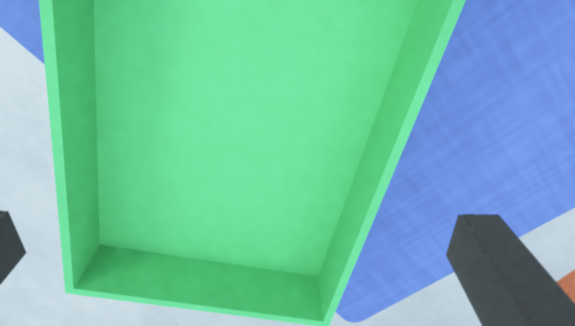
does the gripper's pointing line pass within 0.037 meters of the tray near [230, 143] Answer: No
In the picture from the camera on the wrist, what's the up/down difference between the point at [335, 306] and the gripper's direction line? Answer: Down: 0.145 meters
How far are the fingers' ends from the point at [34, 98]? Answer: 0.193 meters
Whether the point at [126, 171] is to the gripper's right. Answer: No
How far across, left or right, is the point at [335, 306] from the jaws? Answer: Right: 0.044 meters
